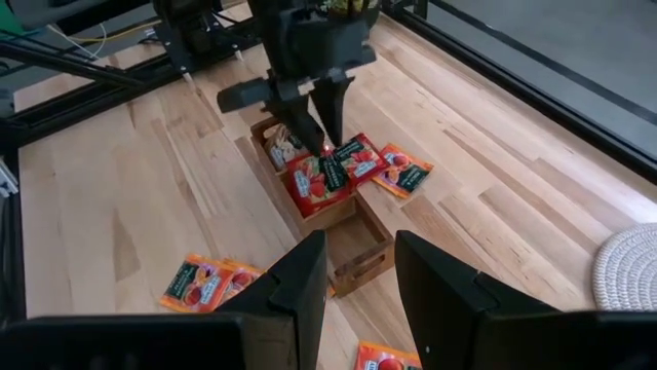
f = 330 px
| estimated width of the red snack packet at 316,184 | 69 mm |
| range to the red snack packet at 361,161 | 468 mm |
